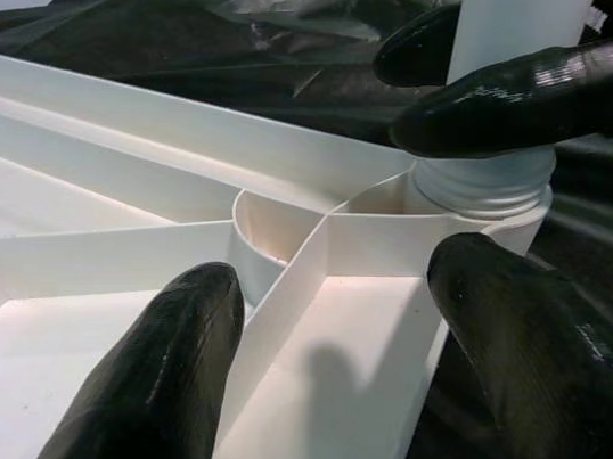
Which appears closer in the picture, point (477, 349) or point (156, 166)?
point (477, 349)

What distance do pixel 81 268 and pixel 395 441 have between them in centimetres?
12.1

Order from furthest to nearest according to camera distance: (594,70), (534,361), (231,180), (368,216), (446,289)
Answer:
(231,180) → (368,216) → (594,70) → (446,289) → (534,361)

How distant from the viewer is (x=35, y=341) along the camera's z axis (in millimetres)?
157

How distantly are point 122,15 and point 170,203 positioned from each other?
0.23m

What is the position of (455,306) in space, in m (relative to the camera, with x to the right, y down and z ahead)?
(0.030, 0.016, 0.095)

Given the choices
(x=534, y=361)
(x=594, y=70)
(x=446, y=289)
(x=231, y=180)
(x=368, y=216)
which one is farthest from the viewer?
(x=231, y=180)

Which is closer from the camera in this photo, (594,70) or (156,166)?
(594,70)

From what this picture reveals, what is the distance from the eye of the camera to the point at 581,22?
134mm

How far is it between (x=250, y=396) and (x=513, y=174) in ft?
0.35

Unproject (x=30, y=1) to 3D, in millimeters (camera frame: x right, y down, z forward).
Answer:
(-274, -226, 451)

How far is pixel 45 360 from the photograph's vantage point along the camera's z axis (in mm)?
151

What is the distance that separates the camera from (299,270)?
6.10 inches

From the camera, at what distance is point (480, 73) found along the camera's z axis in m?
0.13

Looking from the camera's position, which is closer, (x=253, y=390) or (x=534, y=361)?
(x=534, y=361)

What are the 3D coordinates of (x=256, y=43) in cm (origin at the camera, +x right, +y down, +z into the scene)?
(-3.6, -13.4, 33.3)

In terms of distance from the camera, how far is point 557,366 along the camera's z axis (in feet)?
0.21

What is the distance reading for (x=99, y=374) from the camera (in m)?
0.06

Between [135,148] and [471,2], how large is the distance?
0.550 feet

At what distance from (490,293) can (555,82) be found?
77mm

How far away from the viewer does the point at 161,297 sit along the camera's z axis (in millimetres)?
81

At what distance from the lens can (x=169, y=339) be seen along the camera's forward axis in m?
0.07

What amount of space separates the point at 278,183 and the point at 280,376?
9.7 centimetres
